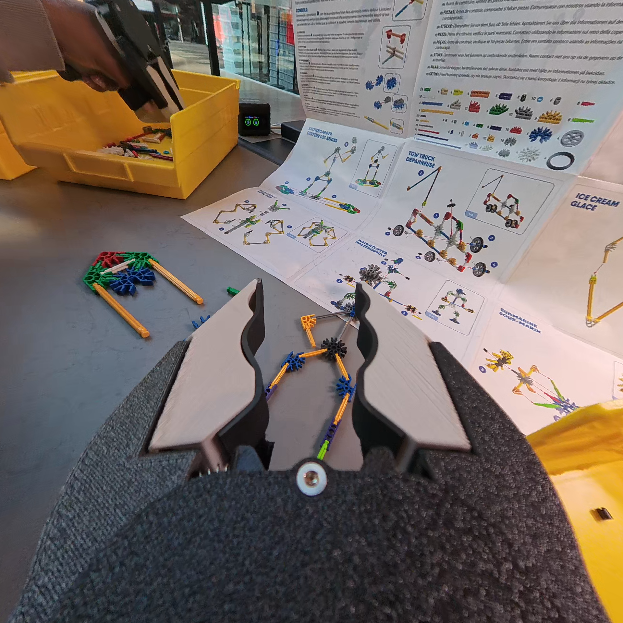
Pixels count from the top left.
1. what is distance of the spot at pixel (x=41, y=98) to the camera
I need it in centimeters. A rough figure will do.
35 centimeters, roughly.
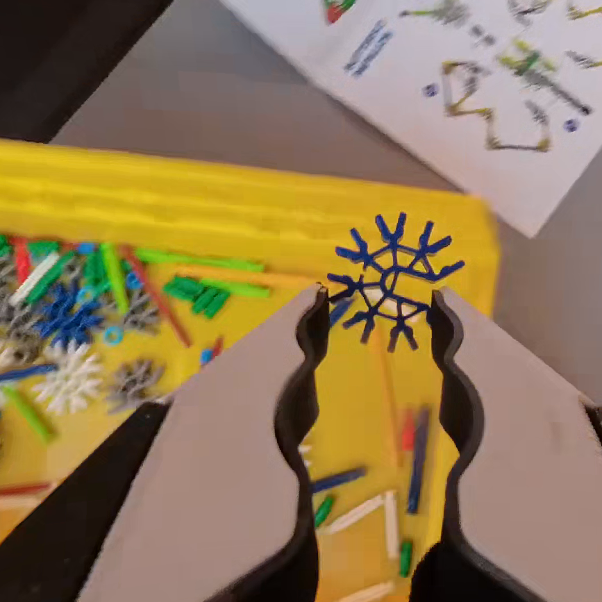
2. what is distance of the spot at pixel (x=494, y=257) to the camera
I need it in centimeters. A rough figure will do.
24 centimeters, roughly.
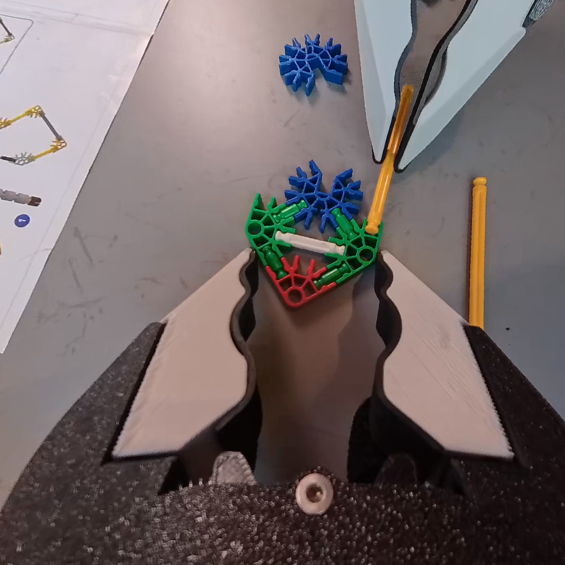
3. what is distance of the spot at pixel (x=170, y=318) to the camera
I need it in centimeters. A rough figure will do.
10 centimeters, roughly.
